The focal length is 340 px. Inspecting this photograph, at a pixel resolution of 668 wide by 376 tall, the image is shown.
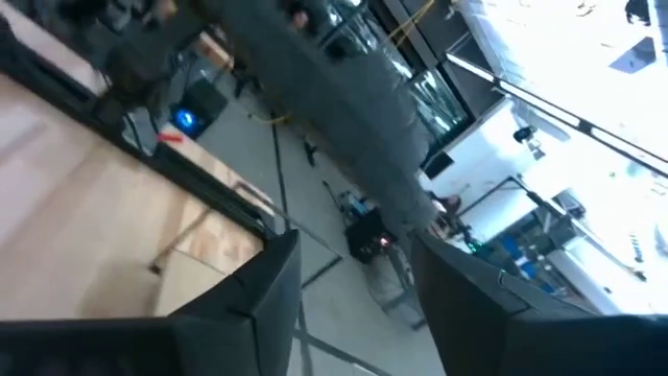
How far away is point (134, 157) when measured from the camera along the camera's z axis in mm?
576

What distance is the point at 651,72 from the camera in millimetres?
2521

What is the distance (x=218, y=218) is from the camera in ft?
2.146

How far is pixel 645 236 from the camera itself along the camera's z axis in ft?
13.111

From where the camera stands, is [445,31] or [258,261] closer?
[258,261]

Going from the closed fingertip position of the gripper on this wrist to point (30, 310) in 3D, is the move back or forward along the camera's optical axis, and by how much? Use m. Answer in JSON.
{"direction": "forward", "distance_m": 0.209}

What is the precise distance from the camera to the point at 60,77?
0.533 meters

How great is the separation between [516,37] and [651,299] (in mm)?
3566

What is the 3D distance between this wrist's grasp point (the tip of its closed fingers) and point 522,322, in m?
0.057

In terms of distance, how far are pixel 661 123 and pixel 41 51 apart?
12.363 feet

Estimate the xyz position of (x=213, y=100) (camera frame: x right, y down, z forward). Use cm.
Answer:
(-70.7, -50.2, 201.8)

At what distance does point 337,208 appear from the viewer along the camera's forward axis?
422.9 centimetres

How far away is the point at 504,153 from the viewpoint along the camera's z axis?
4658 mm

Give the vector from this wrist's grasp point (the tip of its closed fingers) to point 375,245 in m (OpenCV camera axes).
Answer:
(0.439, 0.617, 3.454)

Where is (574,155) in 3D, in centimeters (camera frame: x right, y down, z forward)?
(303.7, -37.6, 421.6)

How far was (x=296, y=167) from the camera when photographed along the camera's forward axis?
4071mm

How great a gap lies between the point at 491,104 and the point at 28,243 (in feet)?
17.584

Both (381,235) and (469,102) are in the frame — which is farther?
(469,102)

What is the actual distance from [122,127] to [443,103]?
192.56 inches

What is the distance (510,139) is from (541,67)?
1.121 meters

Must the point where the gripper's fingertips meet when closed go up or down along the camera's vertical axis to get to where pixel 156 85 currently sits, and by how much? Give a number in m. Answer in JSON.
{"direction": "up", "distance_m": 0.172}

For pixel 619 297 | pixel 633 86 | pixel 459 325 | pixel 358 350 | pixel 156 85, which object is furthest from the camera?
pixel 619 297

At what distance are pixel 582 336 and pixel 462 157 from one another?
16.817 feet

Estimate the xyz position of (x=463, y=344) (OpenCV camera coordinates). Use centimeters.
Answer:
(2.9, 3.5, 7.4)

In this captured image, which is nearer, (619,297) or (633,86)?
(633,86)

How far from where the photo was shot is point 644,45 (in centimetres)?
227.2

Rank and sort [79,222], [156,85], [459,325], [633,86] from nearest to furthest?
[459,325] → [79,222] → [156,85] → [633,86]
